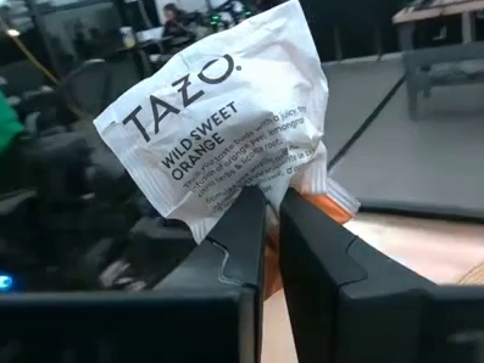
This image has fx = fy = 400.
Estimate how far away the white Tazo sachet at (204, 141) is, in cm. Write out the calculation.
True size ≈ 6.0 cm
Endpoints: (131, 174), (327, 88)
Apparent size = sqrt((327 - 131)^2 + (174 - 88)^2) = 214 px
Distance = focal length * true size / apparent size = 400 * 6.0 / 214 = 11.2 cm
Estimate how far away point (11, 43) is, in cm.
413.7
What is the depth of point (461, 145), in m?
2.548
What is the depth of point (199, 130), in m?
0.104
